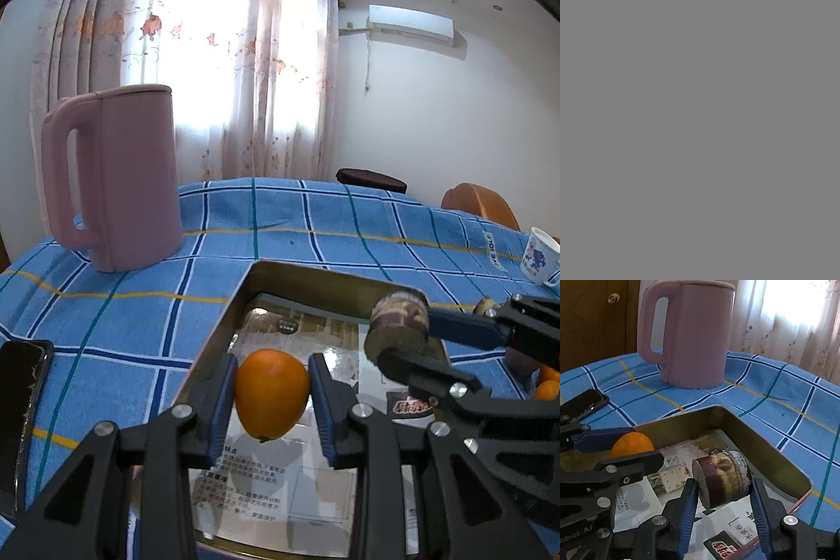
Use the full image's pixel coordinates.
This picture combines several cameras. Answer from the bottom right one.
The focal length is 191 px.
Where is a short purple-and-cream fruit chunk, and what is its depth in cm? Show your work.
Location: (723, 480)
Edge pixels: (699, 485), (750, 468)
Span in the image = sqrt((750 - 699)^2 + (485 - 468)^2) = 54 px
True span ≈ 3.3 cm
Depth = focal length * true span / span in the image = 191 * 3.3 / 54 = 11.7 cm
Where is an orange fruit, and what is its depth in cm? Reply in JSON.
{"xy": [632, 445], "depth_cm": 13.5}
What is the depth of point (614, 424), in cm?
24.1
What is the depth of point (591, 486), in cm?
7.8
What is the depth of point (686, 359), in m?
0.332
